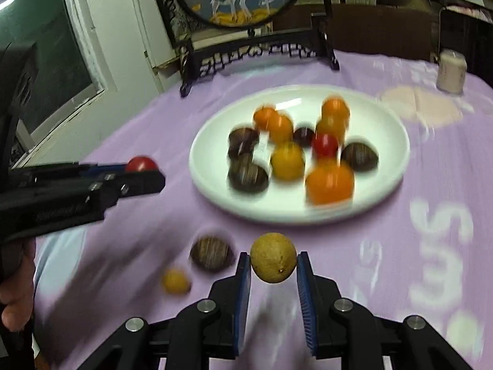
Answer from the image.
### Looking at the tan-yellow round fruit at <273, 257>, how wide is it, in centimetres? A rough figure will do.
2 centimetres

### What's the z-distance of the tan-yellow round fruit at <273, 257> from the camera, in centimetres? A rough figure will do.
11 centimetres

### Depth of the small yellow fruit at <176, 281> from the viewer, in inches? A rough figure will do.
7 inches

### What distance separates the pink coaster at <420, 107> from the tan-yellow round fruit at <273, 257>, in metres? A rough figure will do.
0.38 metres

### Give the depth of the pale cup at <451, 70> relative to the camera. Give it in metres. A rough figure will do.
0.34 metres

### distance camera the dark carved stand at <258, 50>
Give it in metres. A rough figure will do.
0.52 metres

